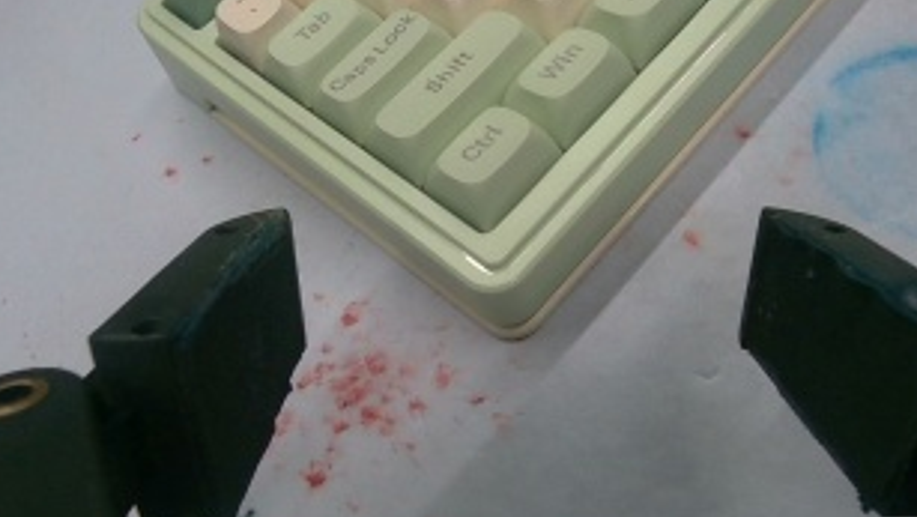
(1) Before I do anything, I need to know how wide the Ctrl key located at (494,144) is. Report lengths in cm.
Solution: That'd be about 2.1 cm.
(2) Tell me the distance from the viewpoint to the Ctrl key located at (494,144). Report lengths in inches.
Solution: It's roughly 4.8 in from the lens.
